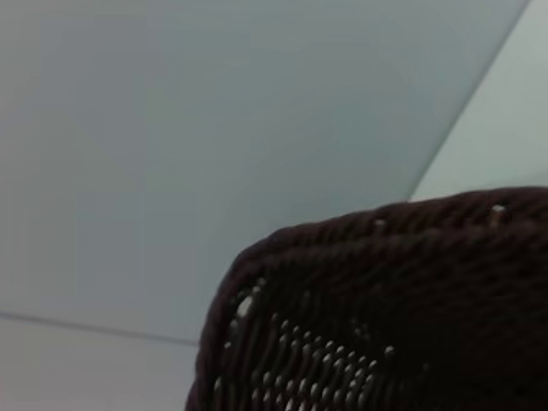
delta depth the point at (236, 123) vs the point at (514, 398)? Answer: 0.093 m
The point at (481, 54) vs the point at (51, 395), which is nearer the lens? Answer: the point at (481, 54)
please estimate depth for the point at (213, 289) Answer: 0.534 m
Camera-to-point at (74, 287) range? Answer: 0.517 m
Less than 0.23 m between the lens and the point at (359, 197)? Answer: no
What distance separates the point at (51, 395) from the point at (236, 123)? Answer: 0.196 m
